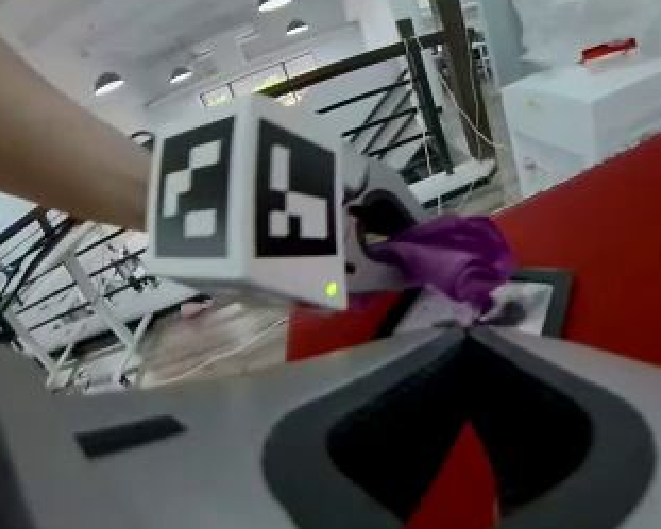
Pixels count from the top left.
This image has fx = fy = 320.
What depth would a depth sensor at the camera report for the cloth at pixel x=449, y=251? That's 21.3 cm.
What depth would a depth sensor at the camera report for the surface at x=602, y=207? That's 26.4 cm.
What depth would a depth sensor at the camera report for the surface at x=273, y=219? That's 12.2 cm.
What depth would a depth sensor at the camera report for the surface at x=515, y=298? That's 24.3 cm.
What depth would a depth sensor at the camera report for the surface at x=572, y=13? That's 29.1 cm.
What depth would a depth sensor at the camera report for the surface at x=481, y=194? That's 184.9 cm.
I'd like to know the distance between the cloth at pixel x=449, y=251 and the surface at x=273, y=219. ~13.6 cm
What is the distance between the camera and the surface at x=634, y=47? Around 27.9 cm.
